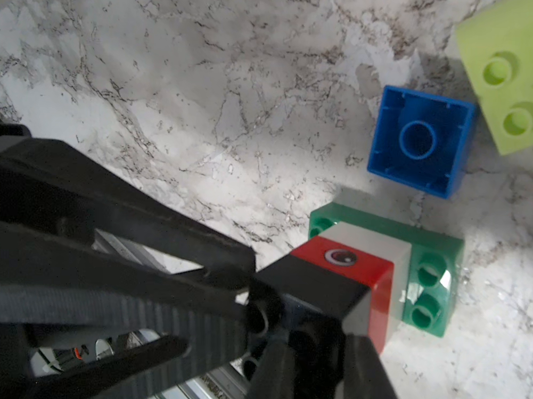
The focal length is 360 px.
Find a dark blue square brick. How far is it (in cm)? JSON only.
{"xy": [426, 124], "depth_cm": 12.8}
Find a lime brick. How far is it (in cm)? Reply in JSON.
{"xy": [529, 64], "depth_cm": 11.0}
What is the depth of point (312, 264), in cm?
11.3
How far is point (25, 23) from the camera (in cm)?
34.5
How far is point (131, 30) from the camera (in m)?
0.25
